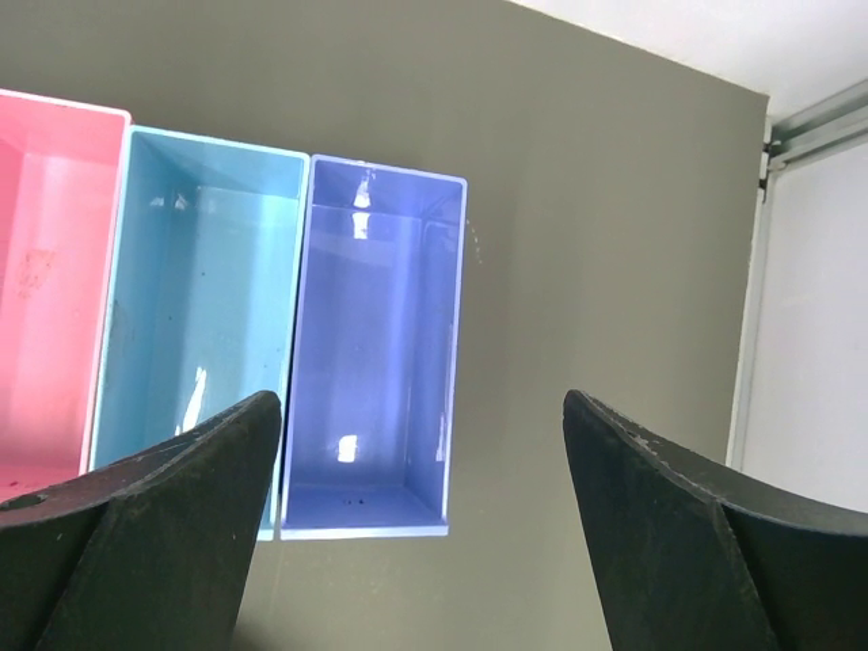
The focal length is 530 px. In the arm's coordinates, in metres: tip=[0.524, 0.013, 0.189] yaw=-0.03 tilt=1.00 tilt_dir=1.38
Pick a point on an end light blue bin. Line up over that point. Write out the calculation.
End light blue bin: at (372, 387)
Spot straight below the gripper: (354, 395)
Error right in the image ≈ 0.010 m
Error up in the image ≈ 0.005 m
Image right, in the arm's axes = (cos(yaw), sin(yaw)) = (cos(-0.03), sin(-0.03)) = (1.000, -0.030)
Image up, in the arm's axes = (-sin(yaw), cos(yaw)) = (0.030, 1.000)
Move = error right × image right + error up × image up = 0.010 × (1.000, -0.030) + 0.005 × (0.030, 1.000) = (0.010, 0.005) m
Goal = tip + move = (0.524, 0.013) + (0.010, 0.005) = (0.534, 0.018) m
Distance to move = √(0.010² + 0.005²) = 0.011 m
Lined up to begin with (within 0.02 m)? 0.011 < 0.02, so yes
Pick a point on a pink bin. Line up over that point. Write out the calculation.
Pink bin: at (61, 148)
Spot straight below the gripper: (354, 395)
Error right in the image ≈ -0.150 m
Error up in the image ≈ 0.122 m
Image right, in the arm's axes = (cos(yaw), sin(yaw)) = (cos(-0.03), sin(-0.03)) = (1.000, -0.030)
Image up, in the arm's axes = (-sin(yaw), cos(yaw)) = (0.030, 1.000)
Move = error right × image right + error up × image up = -0.150 × (1.000, -0.030) + 0.122 × (0.030, 1.000) = (-0.146, 0.127) m
Goal = tip + move = (0.524, 0.013) + (-0.146, 0.127) = (0.378, 0.140) m
Distance to move = √((-0.146)² + 0.127²) = 0.194 m
Lined up to begin with (within 0.02 m)? 0.194 ≥ 0.02, so no
